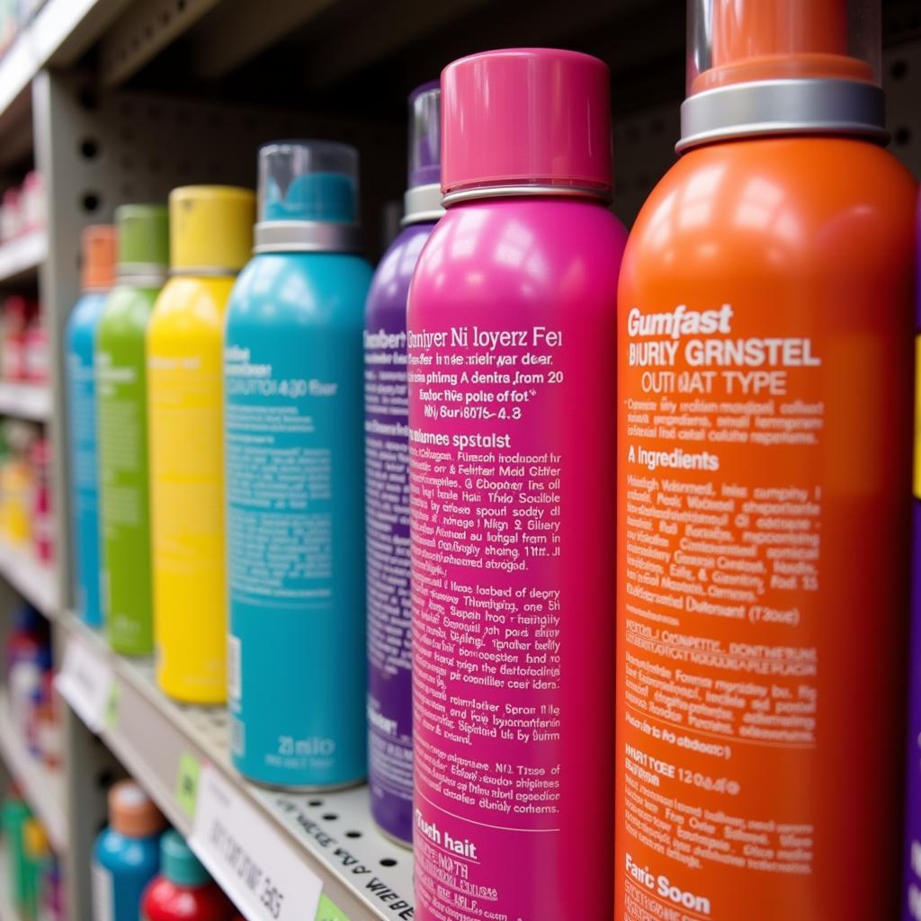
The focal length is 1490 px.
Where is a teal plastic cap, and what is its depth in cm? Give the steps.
Pixel: (308, 182)
Endpoints: (259, 180), (357, 184)
Size in the image = sqrt((357 - 259)**2 + (184 - 180)**2) = 98 px
Real size ~ 3.4 cm
Distance = focal length * real size / size in the image = 1490 * 3.4 / 98 = 51.7 cm
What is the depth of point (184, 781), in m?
0.59
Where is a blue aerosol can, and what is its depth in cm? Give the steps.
Pixel: (298, 477)
Endpoints: (293, 785), (302, 141)
Size in the image = sqrt((302 - 293)**2 + (785 - 141)**2) = 644 px
Real size ~ 22.0 cm
Distance = focal length * real size / size in the image = 1490 * 22.0 / 644 = 50.9 cm
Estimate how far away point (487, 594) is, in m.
0.39
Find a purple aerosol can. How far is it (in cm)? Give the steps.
Pixel: (392, 480)
Endpoints: (381, 828), (420, 87)
Size in the image = sqrt((420 - 381)**2 + (828 - 87)**2) = 742 px
Real size ~ 23.0 cm
Distance = focal length * real size / size in the image = 1490 * 23.0 / 742 = 46.2 cm
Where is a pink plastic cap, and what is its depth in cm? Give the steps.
Pixel: (526, 121)
Endpoints: (442, 120), (609, 121)
Size in the image = sqrt((609 - 442)**2 + (121 - 120)**2) = 167 px
Real size ~ 4.4 cm
Distance = focal length * real size / size in the image = 1490 * 4.4 / 167 = 39.3 cm
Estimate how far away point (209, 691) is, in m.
0.60
